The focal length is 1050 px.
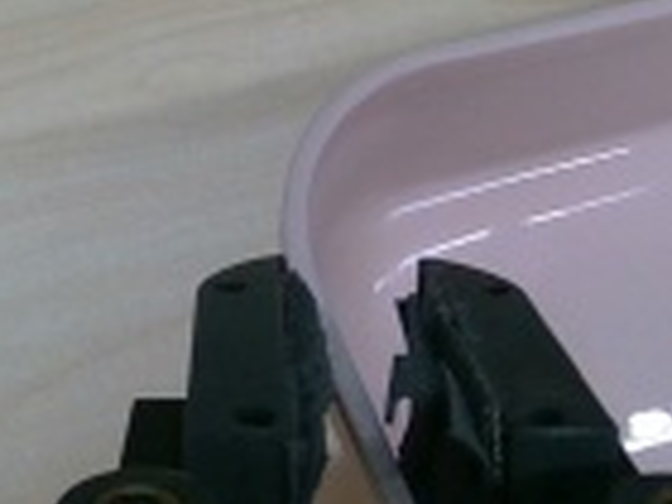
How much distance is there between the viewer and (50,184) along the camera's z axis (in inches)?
8.00

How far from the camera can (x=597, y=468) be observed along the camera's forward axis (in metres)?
0.079

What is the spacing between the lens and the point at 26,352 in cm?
19.1

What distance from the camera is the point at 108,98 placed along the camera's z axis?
0.212 metres

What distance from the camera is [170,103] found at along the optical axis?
21.5 cm

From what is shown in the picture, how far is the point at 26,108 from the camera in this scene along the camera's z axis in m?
0.207

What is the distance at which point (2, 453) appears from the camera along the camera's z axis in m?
0.184

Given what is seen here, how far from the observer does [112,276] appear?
200 millimetres

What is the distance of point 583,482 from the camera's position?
7.9 centimetres
